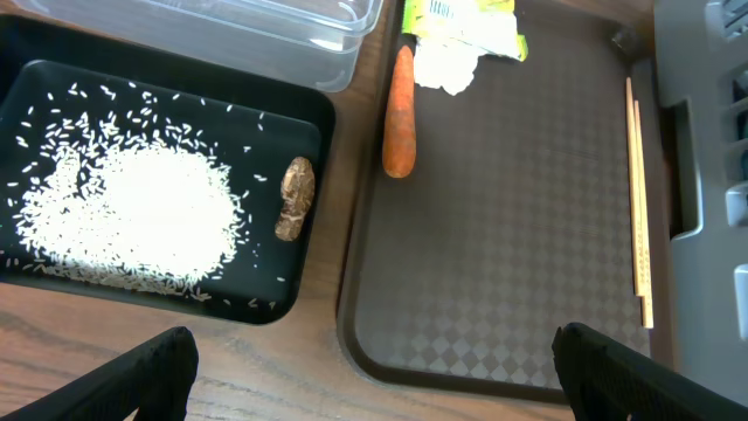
What's the range from the camera to the black tray @ (489, 249)? Round it.
Answer: Approximately 0.34 m.
What's the spacing between the jaw tips and the carrot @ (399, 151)? Round it.
Answer: The carrot is 0.24 m away.
Is the black tray @ (489, 249) further left than the gripper is?
Answer: No
